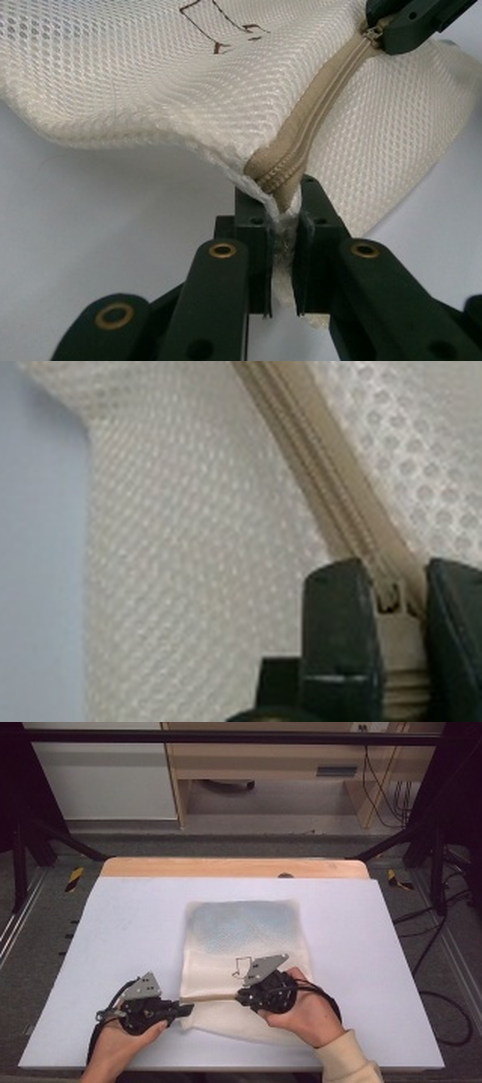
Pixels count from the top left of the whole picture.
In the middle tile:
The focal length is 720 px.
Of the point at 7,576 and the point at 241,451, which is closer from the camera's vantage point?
the point at 241,451

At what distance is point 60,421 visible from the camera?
8.07 inches

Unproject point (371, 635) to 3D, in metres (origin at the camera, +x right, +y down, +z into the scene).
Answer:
(0.015, 0.010, 0.078)

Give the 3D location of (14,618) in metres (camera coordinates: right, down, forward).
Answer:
(-0.055, 0.019, 0.185)

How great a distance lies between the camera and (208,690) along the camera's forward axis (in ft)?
0.422

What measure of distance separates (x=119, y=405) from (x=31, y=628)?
59 mm

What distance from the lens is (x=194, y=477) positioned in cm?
14.9

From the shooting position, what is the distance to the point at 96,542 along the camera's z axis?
0.174m

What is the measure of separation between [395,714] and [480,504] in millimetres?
34

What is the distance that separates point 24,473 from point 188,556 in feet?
0.248

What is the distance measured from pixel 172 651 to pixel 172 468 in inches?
1.63

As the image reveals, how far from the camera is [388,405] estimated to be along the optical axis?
106mm

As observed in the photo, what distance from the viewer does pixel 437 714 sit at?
8.3cm

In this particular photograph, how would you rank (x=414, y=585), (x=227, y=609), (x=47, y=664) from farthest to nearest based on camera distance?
1. (x=47, y=664)
2. (x=227, y=609)
3. (x=414, y=585)

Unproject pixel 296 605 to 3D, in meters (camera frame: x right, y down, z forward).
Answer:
(0.009, 0.010, 0.116)

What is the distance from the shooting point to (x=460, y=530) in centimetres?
9.7

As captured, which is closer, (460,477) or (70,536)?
(460,477)

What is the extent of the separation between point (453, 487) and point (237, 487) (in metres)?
0.047

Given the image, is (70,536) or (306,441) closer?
(306,441)

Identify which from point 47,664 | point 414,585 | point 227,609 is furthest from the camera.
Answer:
point 47,664

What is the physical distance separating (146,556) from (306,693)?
0.295 feet

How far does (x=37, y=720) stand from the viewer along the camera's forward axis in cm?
17.4

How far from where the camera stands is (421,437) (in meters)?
0.104
